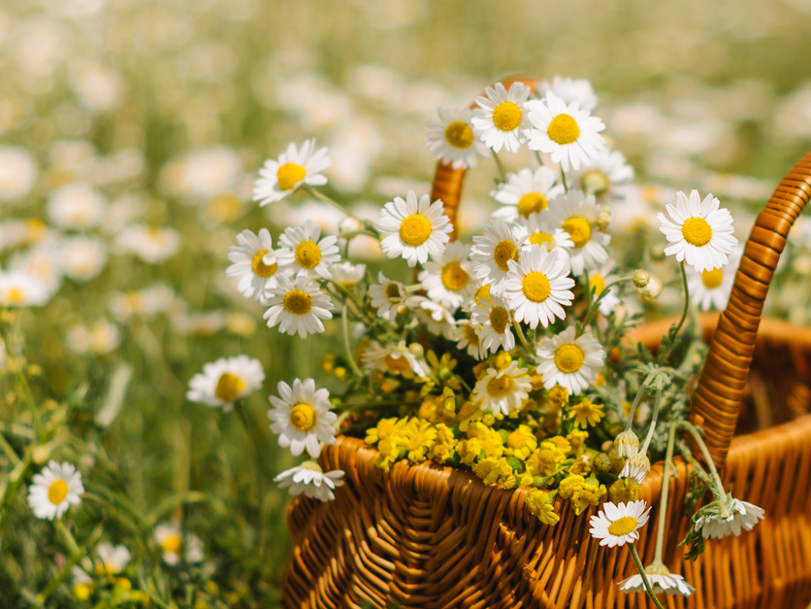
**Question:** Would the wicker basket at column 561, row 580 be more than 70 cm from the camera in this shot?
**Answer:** No.

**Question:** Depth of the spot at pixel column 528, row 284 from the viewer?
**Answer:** Approximately 51.8 cm.

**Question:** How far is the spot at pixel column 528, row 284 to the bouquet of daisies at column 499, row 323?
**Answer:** Approximately 2.8 cm.

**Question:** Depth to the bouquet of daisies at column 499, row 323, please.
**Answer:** Approximately 53.8 cm.

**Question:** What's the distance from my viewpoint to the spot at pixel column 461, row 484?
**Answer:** Approximately 51.3 cm.

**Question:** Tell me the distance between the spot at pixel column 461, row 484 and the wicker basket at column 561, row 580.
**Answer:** Approximately 5.1 cm.

